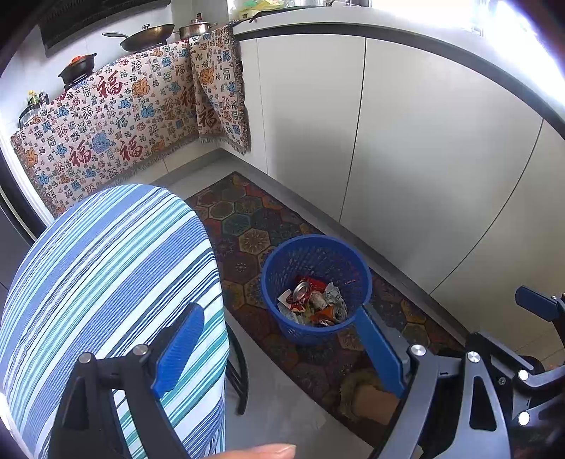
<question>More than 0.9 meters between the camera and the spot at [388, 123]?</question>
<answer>nope</answer>
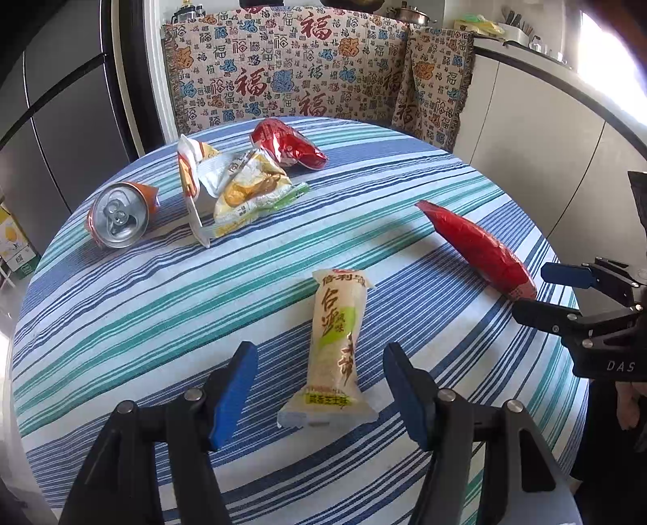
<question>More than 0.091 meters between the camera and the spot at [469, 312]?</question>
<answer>yep</answer>
